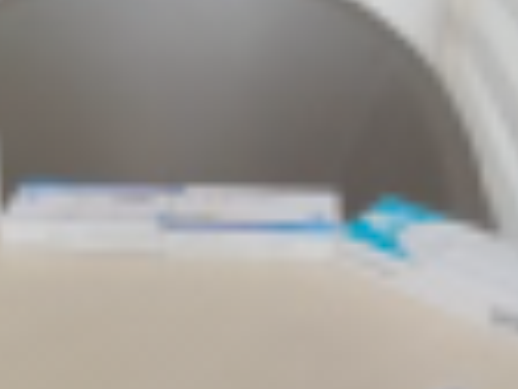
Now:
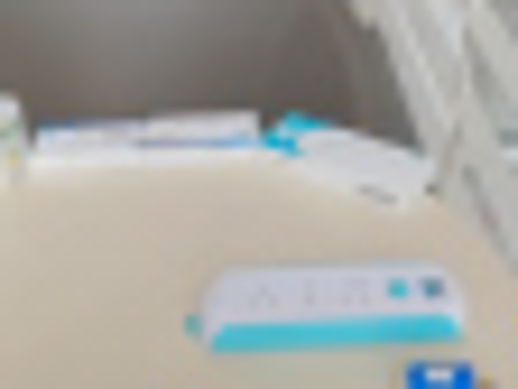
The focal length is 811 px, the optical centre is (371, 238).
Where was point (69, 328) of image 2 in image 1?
out of view
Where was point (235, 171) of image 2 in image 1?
[303, 270]
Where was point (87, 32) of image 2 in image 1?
[126, 90]
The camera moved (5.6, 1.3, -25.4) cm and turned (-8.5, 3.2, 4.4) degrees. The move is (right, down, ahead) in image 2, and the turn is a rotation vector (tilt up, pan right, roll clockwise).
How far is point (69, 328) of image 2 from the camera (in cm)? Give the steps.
Match in image 1: out of view, so can't triangulate
Depth ≈ 58.2 cm
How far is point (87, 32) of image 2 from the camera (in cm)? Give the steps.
Match in image 1: (126, 90)
Lens distortion: too large to triangulate
Depth ≈ 127.5 cm
